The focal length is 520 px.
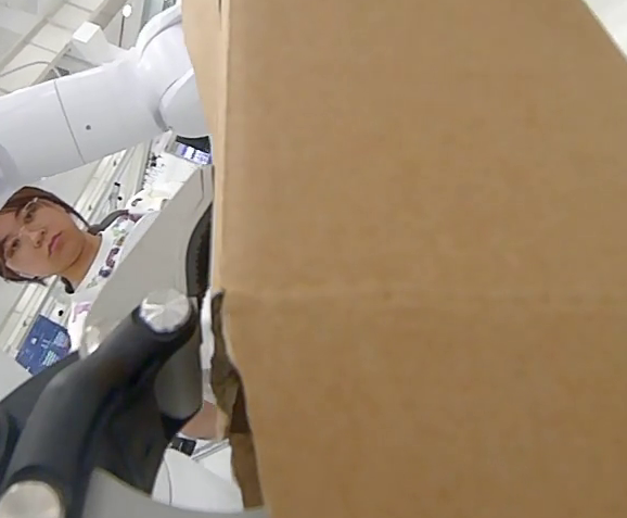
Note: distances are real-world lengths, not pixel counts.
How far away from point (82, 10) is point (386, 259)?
6382mm

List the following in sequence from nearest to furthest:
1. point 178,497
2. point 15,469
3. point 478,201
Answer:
point 15,469 → point 478,201 → point 178,497

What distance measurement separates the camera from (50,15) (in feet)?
16.992

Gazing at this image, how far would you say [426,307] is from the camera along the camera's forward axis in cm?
7.4

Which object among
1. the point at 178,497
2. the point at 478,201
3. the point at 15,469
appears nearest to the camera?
the point at 15,469

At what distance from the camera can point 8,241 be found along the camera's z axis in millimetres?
872

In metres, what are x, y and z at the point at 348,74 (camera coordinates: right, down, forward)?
(0.007, -0.036, 0.096)

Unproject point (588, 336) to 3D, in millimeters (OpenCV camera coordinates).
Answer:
(37, 10, 76)

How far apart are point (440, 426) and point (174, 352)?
0.039 metres

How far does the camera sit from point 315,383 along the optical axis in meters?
0.068

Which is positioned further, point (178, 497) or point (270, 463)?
point (178, 497)

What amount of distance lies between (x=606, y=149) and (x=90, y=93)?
47.5cm

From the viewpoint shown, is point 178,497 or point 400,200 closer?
point 400,200

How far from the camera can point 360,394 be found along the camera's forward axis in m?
0.068

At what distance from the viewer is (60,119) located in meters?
0.458

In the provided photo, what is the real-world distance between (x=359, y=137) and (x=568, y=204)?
0.035 metres

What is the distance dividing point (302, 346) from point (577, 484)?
3.8cm

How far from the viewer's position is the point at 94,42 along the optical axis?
5036 mm

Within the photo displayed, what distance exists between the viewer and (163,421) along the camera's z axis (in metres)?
0.083

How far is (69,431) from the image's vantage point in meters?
0.067

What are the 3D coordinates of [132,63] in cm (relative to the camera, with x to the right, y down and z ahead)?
(-17.5, -19.1, 46.9)

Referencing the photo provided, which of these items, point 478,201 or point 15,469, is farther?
point 478,201
